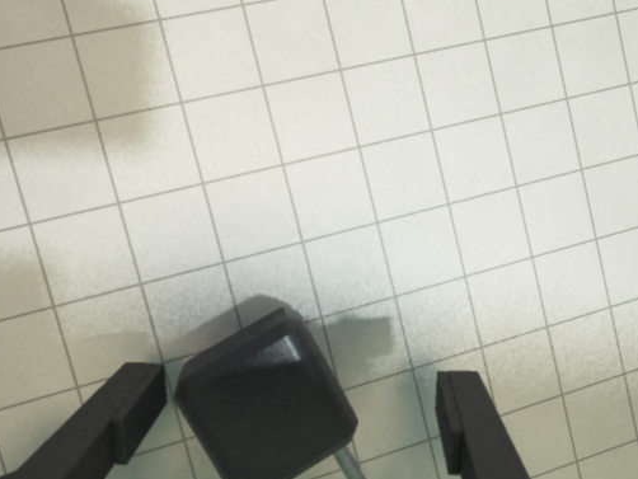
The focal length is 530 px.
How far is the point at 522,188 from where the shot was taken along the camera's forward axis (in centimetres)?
15.7

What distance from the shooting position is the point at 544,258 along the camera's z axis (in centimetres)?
15.9

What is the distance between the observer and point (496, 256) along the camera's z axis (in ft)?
0.515

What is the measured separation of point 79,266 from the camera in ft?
0.470

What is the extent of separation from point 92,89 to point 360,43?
0.237ft

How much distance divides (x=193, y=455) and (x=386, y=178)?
93mm

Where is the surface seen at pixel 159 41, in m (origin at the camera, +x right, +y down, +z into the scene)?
(-0.042, -0.052, 0.142)

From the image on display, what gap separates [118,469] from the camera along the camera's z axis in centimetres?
14.8

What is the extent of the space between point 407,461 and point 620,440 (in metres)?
0.070

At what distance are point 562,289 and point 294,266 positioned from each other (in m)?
0.083

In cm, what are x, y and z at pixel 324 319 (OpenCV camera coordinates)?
(0.2, 2.3, 15.2)

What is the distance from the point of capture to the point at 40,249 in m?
0.142

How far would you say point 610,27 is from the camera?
157 millimetres

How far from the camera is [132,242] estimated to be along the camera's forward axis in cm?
14.4
